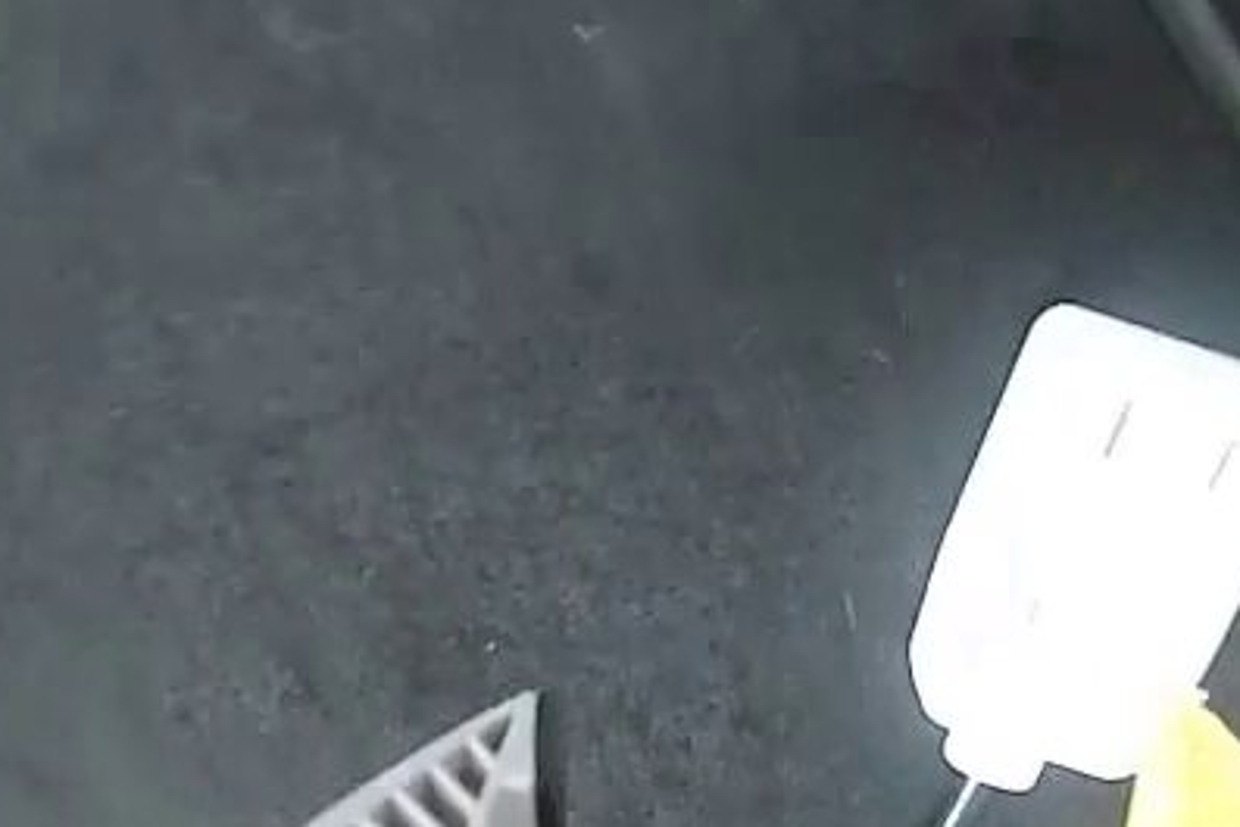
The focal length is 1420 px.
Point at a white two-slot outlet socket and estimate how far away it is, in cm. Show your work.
Position in the image: (1113, 553)
Opposite edges: (1006, 790), (1192, 344)
Size in the image = sqrt((1192 - 1006)^2 + (790 - 344)^2) = 483 px
True size ≈ 5.6 cm
Distance = focal length * true size / size in the image = 1420 * 5.6 / 483 = 16.5 cm
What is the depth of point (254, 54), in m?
0.169
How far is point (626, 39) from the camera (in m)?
0.164
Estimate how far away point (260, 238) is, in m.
0.175
